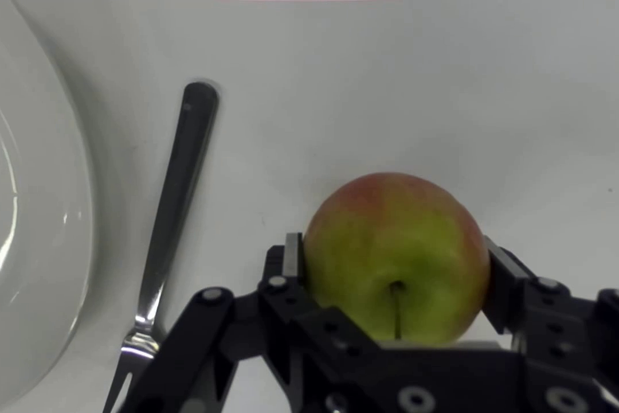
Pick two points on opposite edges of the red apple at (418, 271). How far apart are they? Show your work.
Actual size ~ 6.7 cm
Edge pixels: (320, 207), (479, 310)
Size in pixels = sqrt((479 - 320)**2 + (310 - 207)**2) = 189 px
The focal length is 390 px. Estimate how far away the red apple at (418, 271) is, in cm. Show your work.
Distance from the camera = focal length * actual size / size in pixels = 390 * 6.7 / 189 = 13.8 cm
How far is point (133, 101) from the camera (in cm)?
17.6
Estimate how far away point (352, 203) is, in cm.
14.0
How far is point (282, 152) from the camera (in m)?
0.177
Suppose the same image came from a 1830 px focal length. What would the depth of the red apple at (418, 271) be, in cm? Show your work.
Distance from the camera = focal length * actual size / size in pixels = 1830 * 6.7 / 189 = 64.9 cm
